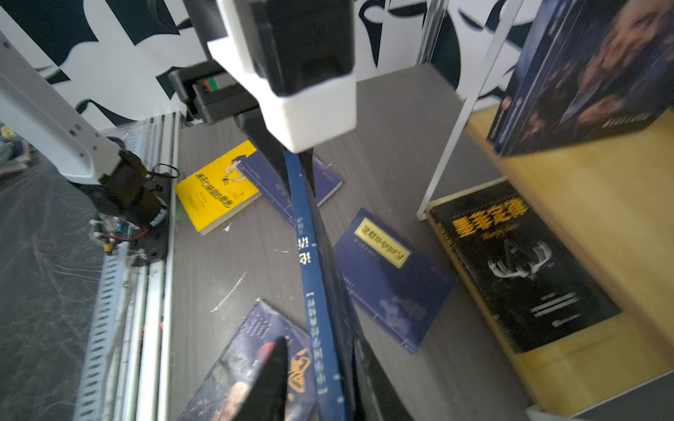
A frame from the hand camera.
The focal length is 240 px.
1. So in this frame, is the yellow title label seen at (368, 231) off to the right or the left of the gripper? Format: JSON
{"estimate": "right"}
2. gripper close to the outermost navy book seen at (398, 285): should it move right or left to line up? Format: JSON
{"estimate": "right"}
